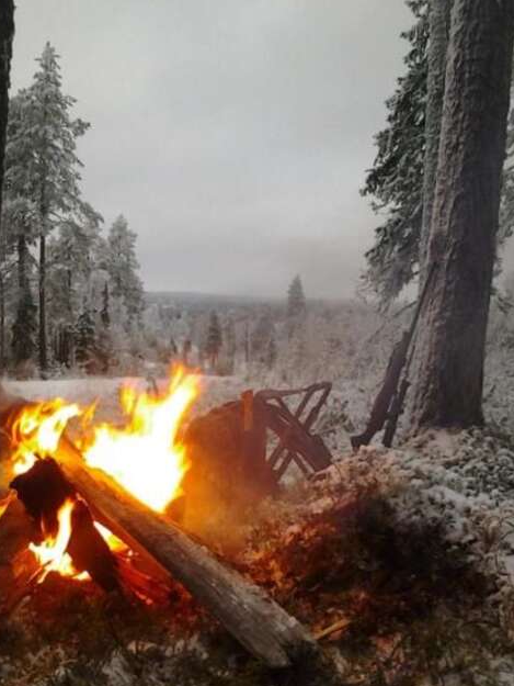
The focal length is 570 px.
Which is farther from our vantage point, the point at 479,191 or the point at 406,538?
the point at 479,191

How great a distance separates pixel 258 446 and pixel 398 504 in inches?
85.7

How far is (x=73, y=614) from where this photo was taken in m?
3.88

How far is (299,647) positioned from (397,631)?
0.79 metres

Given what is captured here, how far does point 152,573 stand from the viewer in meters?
4.24

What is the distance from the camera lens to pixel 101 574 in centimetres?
406

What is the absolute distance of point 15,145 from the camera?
26.3 metres

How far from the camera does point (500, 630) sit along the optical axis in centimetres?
350

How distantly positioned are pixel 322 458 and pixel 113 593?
3.48 meters

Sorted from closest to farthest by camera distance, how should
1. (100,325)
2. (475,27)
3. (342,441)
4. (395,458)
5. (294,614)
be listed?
(294,614) → (395,458) → (475,27) → (342,441) → (100,325)

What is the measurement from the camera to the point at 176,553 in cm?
378

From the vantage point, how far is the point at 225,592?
11.6 feet

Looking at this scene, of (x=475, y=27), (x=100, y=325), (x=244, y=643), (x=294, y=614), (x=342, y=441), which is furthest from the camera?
(x=100, y=325)

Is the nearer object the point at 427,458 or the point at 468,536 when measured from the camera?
the point at 468,536

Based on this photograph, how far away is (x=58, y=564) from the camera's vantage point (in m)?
4.23

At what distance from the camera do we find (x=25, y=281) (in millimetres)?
29216

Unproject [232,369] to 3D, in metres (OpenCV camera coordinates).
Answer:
(-0.80, 0.89, 18.97)

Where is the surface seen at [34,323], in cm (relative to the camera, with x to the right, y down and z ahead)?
(-1129, -99, 2918)

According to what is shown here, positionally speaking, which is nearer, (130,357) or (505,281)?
(130,357)

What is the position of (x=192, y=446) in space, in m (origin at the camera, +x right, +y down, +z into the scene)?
(-0.68, 1.09, 6.00)

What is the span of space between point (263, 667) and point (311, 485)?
9.26 ft

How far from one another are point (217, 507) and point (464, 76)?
5.97m

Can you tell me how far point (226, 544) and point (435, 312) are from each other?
3957 mm
